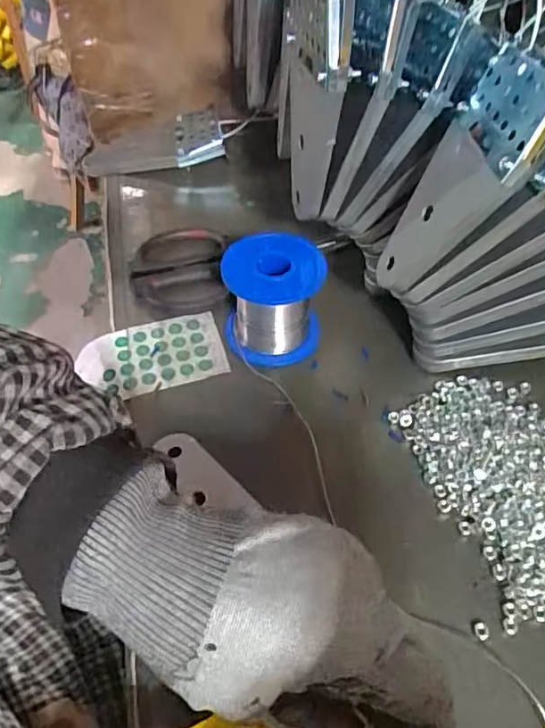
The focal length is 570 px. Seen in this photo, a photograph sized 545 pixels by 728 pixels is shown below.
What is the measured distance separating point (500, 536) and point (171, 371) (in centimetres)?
22.3

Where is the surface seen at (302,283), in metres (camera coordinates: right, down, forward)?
(0.019, -0.050, 0.352)

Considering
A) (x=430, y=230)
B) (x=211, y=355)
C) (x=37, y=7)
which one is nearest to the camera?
(x=430, y=230)

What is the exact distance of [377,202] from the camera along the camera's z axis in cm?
36.1

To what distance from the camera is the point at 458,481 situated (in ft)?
1.068

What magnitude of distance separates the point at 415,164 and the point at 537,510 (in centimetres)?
20.7

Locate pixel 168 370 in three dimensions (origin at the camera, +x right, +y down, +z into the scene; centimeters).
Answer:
(-7.1, 0.4, 38.6)

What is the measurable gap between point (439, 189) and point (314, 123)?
81 millimetres

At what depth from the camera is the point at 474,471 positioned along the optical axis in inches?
12.81

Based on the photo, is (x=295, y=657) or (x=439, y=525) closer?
(x=295, y=657)

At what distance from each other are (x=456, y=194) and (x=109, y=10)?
36.4 cm

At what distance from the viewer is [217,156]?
1.698ft

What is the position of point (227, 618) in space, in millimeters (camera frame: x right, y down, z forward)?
(-15, 84, 188)

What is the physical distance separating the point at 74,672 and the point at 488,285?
377mm

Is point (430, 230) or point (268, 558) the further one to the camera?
point (430, 230)

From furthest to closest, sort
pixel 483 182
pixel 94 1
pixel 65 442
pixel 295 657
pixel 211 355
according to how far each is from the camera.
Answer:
pixel 94 1 > pixel 211 355 > pixel 483 182 > pixel 65 442 > pixel 295 657

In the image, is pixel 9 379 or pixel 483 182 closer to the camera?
pixel 9 379

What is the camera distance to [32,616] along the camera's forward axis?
0.425 metres

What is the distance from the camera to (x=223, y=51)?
0.504m

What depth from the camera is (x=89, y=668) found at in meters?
0.411

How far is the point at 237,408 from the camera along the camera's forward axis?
1.188 feet

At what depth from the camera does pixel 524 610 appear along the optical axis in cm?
28.7

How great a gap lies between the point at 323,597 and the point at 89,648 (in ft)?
0.994
